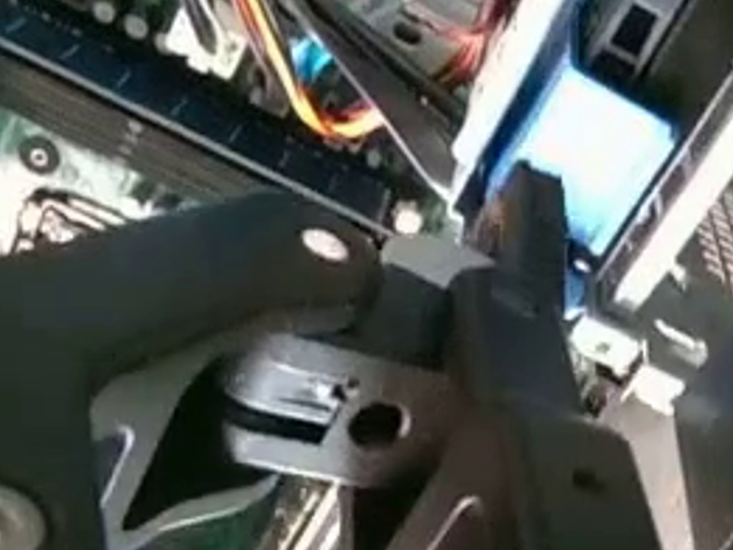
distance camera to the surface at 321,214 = 4.5 in
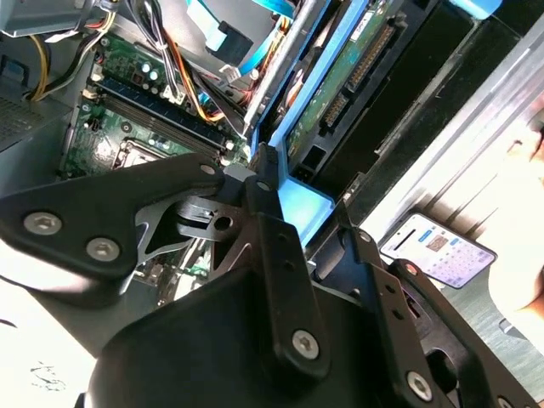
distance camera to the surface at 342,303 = 3.5 in
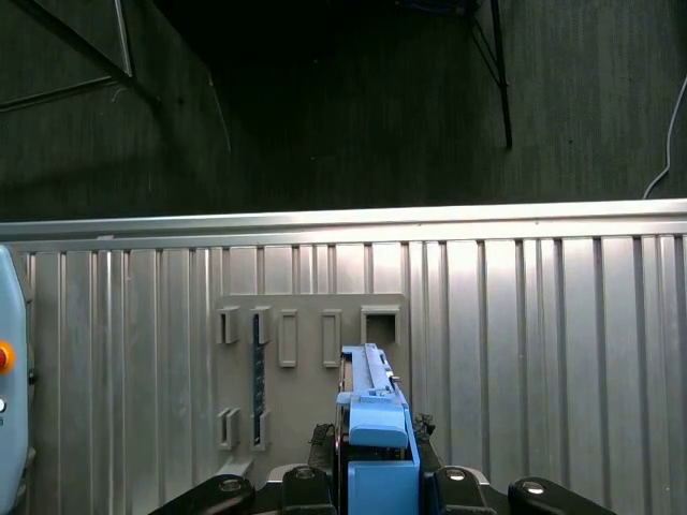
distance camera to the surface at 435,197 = 49.0 in
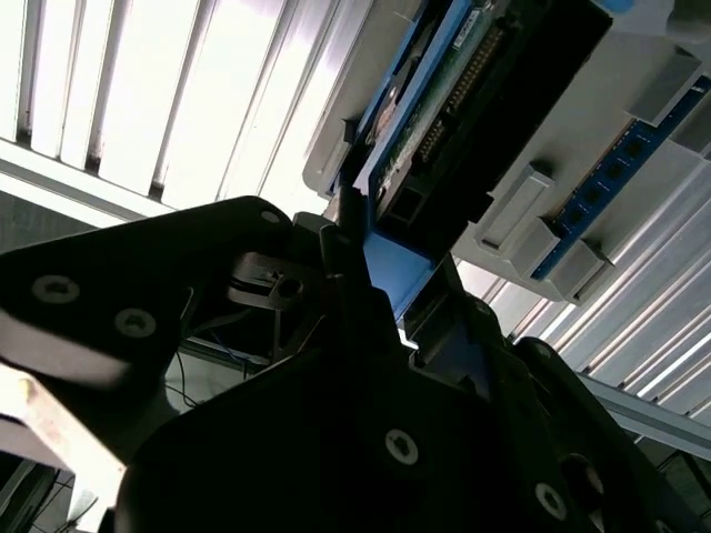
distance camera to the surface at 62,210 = 11.2 in
